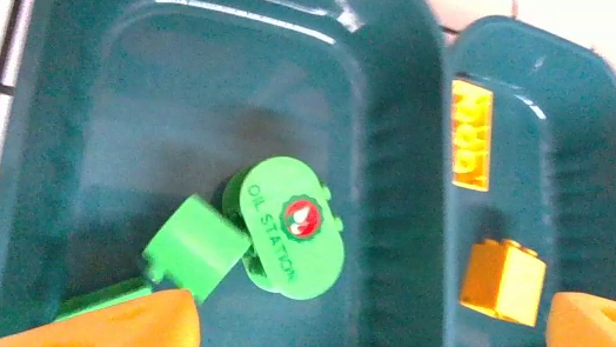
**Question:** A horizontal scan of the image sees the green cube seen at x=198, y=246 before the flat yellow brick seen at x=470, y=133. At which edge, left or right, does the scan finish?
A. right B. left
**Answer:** A.

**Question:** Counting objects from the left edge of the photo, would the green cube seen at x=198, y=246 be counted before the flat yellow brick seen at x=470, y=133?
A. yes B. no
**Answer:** A.

